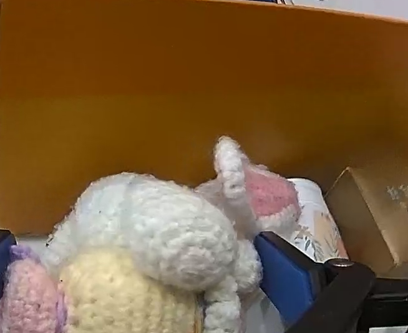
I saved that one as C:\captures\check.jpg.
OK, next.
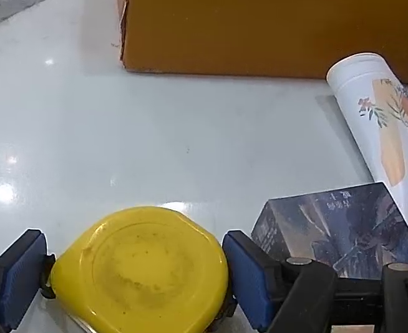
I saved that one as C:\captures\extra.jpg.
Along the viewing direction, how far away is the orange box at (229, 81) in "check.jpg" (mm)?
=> 142 millimeters
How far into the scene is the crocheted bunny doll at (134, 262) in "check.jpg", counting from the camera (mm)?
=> 104 millimeters
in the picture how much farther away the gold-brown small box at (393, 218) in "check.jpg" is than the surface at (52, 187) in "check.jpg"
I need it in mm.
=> 31 millimeters
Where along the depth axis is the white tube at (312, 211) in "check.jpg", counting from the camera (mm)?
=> 180 millimeters
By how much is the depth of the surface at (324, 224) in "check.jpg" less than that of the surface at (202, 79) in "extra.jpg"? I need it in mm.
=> 33 millimeters
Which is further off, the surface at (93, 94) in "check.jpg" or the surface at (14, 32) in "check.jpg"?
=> The surface at (93, 94) in "check.jpg"
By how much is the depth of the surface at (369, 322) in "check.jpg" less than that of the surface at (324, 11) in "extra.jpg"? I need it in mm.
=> 101 millimeters
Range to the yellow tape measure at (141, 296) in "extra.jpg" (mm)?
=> 118 millimeters
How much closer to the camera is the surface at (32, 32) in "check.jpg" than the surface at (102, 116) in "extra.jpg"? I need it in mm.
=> 83 millimeters
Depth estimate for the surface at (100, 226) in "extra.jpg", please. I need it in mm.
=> 130 millimeters
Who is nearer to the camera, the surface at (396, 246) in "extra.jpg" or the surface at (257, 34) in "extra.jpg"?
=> The surface at (396, 246) in "extra.jpg"
